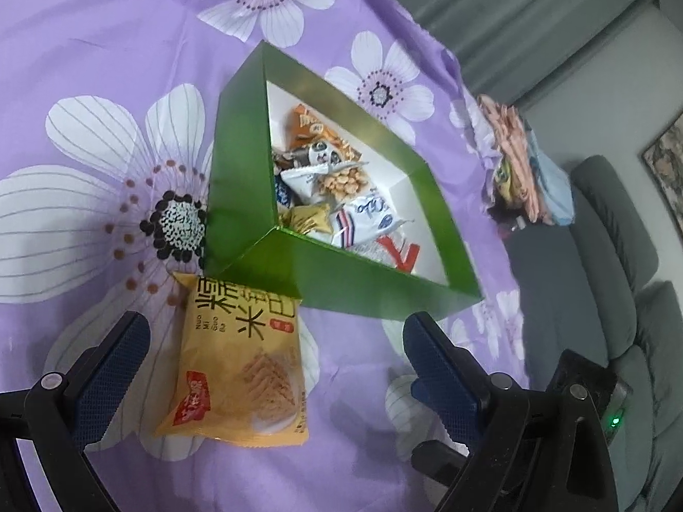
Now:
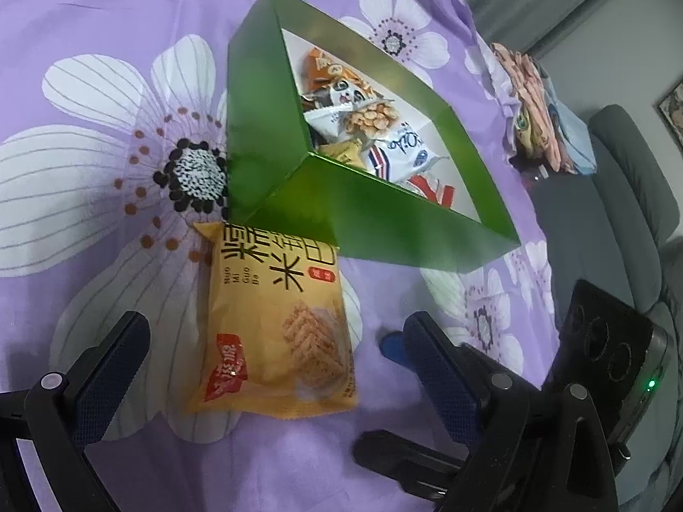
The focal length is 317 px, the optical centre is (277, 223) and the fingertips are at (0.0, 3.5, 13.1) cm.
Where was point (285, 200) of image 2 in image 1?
[253, 261]
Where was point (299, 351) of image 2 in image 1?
[255, 390]
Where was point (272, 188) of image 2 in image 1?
[243, 249]
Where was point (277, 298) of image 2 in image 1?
[240, 345]
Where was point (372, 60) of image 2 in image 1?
[354, 117]
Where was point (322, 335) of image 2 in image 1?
[278, 378]
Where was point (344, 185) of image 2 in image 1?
[306, 252]
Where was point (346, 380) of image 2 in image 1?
[298, 417]
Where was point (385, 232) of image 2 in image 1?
[346, 290]
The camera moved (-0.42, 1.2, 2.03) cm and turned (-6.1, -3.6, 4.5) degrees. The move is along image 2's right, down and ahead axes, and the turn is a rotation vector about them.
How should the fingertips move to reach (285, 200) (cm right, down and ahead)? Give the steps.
In image 1: (253, 261)
Lens distortion: small
With the camera's turn undone = (253, 261) rotated by (6.1, 3.6, -4.5) degrees = (275, 228)
Shift in y = 228 − 200 = 28 px
Pixels from centre = 228 − 223 = 5 px
Depth = (focal length × move down − pixels from centre × move ahead) ÷ shift = (317 × 1.2 − 5 × 2.03) ÷ 28 = (380.4 − 10.15) ÷ 28 = 370.25 ÷ 28 = 13.2 cm
Right of the camera = (x − centre x) × depth ÷ focal length = (285 − 277) × 13.2 ÷ 317 = 0.3 cm
Down from the camera = (y − centre y) × depth ÷ focal length = (200 − 223) × 13.2 ÷ 317 = -1.0 cm
Offset = (right, down, depth) − fingertips = (0.3, -1.0, 13.2) − (0.0, 3.5, 13.1) = (0.3, -4.5, 0.1) cm
Between the fingers? no
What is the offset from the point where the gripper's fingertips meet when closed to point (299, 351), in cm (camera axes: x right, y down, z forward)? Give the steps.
In image 1: (255, 390)
Lens distortion: too large to triangulate
Depth by eye ≈ 11.7 cm
Right of the camera ≈ 0.8 cm
Down from the camera ≈ 5.0 cm
Offset = (right, down, depth) − fingertips = (0.8, 5.0, 11.7) − (0.0, 3.5, 13.1) = (0.8, 1.5, -1.4) cm
Between the fingers? maybe
